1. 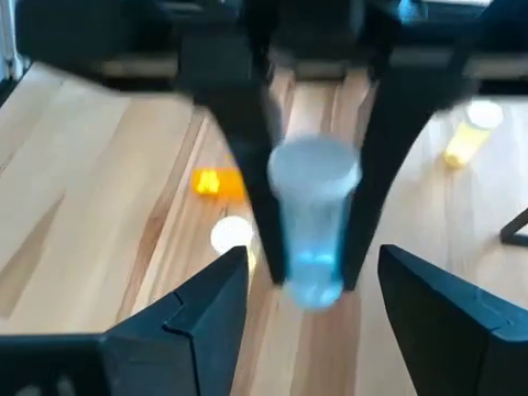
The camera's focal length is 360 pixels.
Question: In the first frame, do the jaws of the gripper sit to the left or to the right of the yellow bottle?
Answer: left

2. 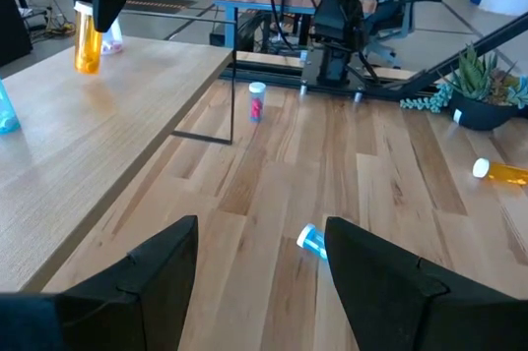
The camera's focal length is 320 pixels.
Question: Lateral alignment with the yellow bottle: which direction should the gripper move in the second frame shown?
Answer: left

